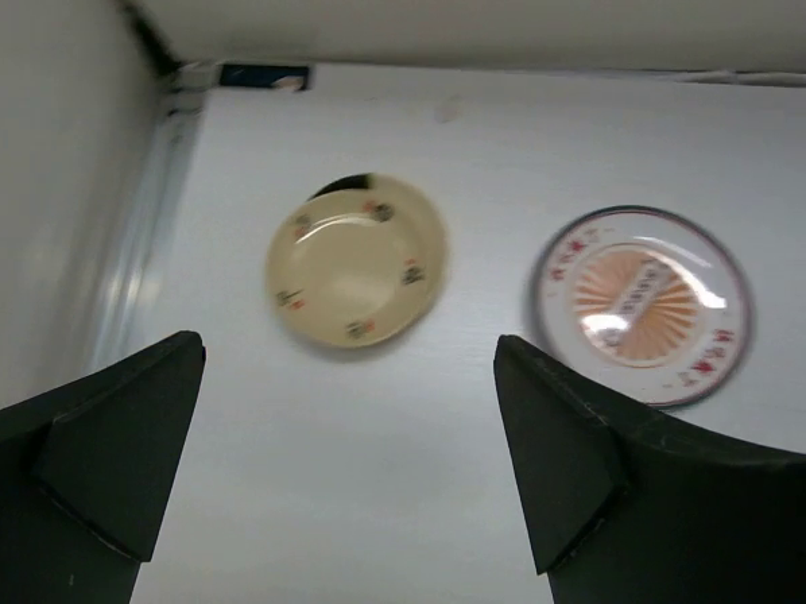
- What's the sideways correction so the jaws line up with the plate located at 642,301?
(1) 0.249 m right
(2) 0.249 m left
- 1
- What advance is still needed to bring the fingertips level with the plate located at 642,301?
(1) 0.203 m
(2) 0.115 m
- 1
